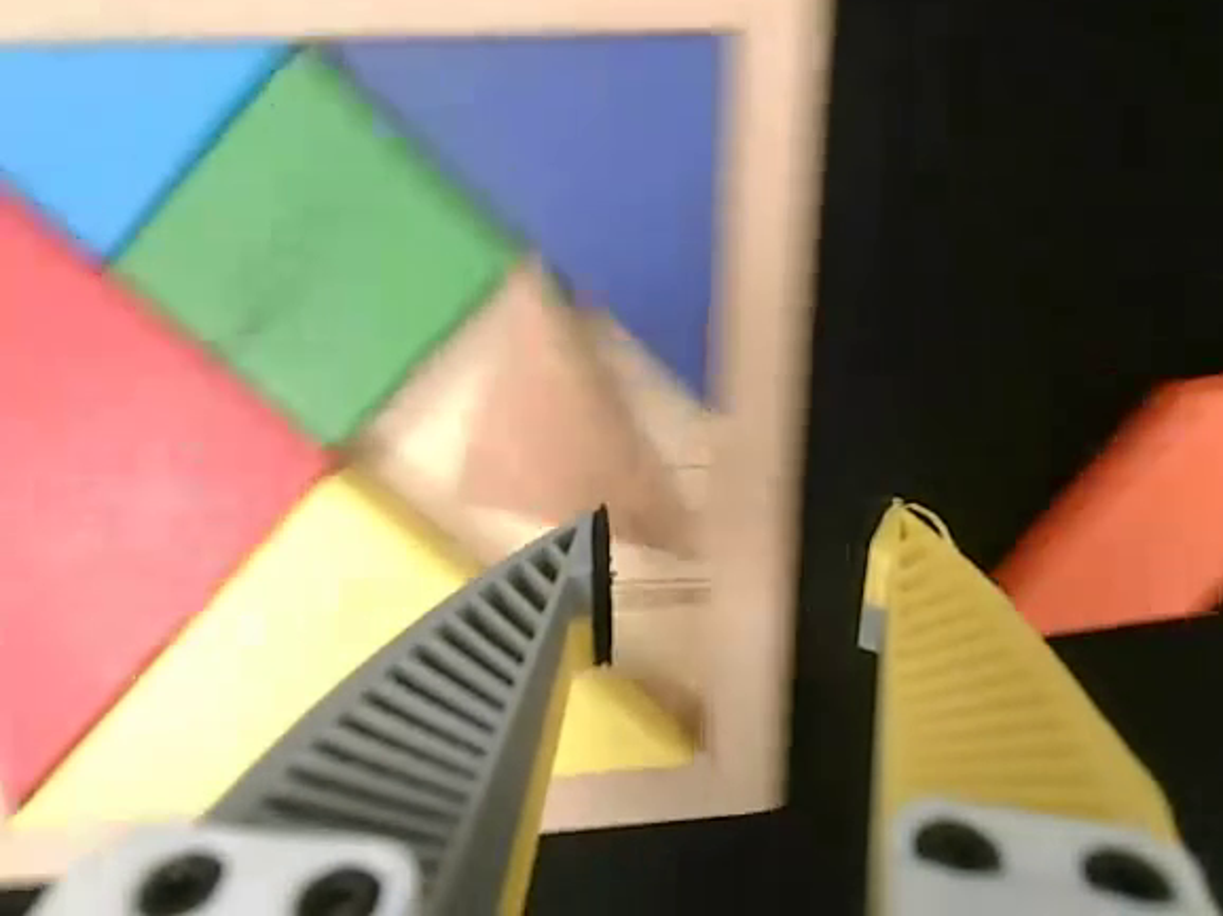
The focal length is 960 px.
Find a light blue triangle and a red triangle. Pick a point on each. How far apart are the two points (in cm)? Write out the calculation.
Light blue triangle: at (106, 113), depth ≈ 11.8 cm
Red triangle: at (130, 493), depth ≈ 13.1 cm
Gap across the image ≈ 4.8 cm
Depth gap = 13.1 - 11.8 = 1.3 cm
Straight-line distance = √(gap across the image² + depth gap²) = √(4.8² + 1.3²) = 5.0 cm
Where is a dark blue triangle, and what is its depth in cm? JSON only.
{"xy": [585, 157], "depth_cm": 12.5}
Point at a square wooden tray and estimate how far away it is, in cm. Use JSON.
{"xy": [773, 218], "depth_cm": 12.8}
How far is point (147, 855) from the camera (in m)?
0.071
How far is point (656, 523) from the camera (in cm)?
13.9
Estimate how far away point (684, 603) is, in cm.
14.2
